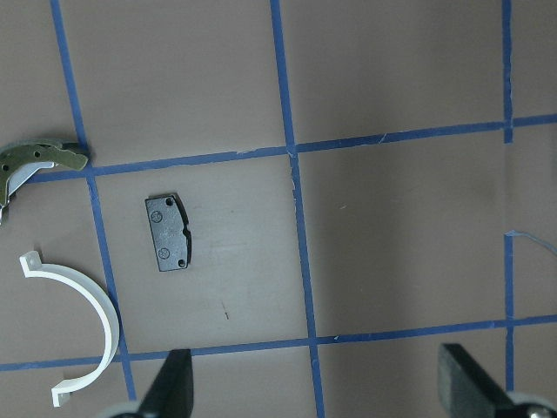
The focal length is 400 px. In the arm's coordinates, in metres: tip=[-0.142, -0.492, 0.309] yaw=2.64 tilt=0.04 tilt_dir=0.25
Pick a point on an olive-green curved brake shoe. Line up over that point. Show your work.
Olive-green curved brake shoe: pixel (22, 158)
Spot straight below the gripper: (301, 221)
Offset right in the image ≈ -0.312 m
Offset up in the image ≈ 0.081 m
Image right, in the arm's axes = (cos(yaw), sin(yaw)) = (cos(2.64), sin(2.64)) = (-0.877, 0.481)
Image up, in the arm's axes = (-sin(yaw), cos(yaw)) = (-0.481, -0.877)
Move = offset right × image right + offset up × image up = -0.312 × (-0.877, 0.481) + 0.081 × (-0.481, -0.877) = (0.235, -0.221) m
New position = tip + move = (-0.142, -0.492) + (0.235, -0.221) = (0.093, -0.713) m
Distance to move = √(0.235² + (-0.221)²) = 0.323 m
Lined up already (within 0.02 m)? 0.323 ≥ 0.02, so no
